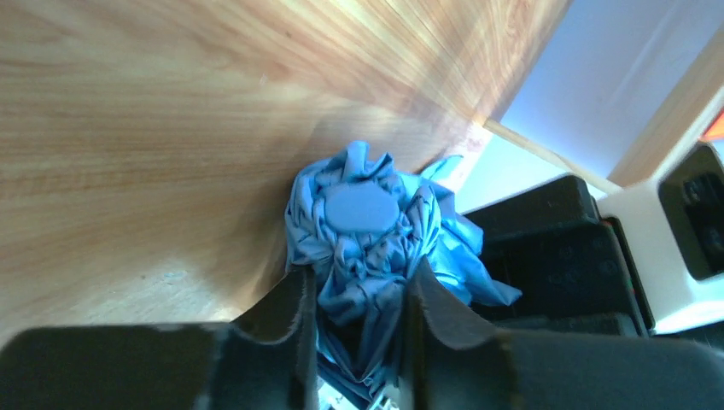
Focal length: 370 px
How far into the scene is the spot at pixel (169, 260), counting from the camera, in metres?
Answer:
0.095m.
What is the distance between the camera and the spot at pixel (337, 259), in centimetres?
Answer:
10.9cm.
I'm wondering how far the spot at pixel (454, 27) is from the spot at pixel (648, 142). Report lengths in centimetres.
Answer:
48.2cm.
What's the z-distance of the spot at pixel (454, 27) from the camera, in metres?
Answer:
0.182m.
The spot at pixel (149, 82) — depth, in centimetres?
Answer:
6.4cm.
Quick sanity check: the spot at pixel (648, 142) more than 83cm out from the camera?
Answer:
No.
